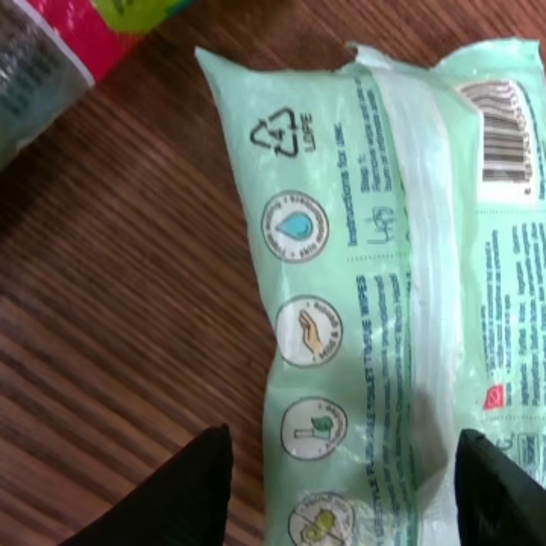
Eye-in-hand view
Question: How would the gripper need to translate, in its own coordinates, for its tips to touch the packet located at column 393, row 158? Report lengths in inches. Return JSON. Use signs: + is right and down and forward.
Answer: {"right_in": 0.4, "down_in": -2.1, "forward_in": 0.8}

